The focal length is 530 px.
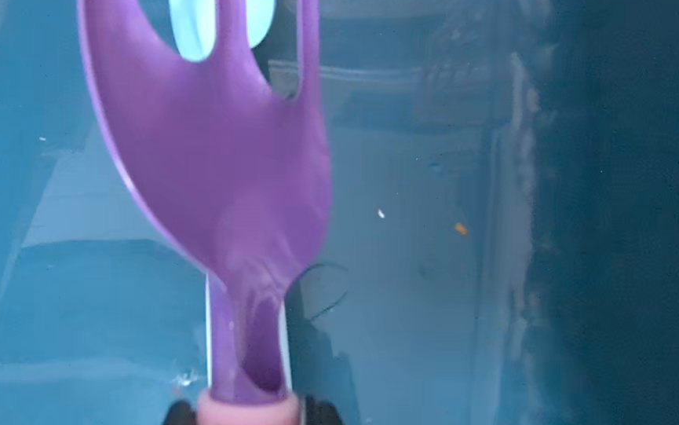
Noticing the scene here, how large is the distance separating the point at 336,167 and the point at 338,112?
19 millimetres

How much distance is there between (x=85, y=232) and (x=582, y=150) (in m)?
0.16

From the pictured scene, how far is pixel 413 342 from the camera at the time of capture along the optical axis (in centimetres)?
18.6

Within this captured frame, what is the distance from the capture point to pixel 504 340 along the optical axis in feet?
0.60

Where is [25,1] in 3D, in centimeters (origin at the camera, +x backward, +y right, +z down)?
(-17.7, -11.9, -7.4)

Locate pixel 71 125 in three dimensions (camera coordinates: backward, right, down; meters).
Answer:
(-0.176, -0.097, -0.029)

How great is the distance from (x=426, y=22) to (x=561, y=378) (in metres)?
0.12

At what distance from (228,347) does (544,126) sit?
0.14 meters

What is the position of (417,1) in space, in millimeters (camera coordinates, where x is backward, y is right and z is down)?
(-197, 28, -74)

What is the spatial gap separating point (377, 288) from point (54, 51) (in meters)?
0.14

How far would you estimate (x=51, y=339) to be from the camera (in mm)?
170

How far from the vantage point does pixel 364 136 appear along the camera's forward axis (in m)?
0.19

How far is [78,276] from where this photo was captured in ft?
0.57

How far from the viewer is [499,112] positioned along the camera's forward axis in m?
0.19

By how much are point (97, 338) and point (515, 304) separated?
0.14 metres

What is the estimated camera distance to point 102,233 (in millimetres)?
175

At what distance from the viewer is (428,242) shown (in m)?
0.19

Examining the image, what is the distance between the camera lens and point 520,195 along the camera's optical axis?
187mm
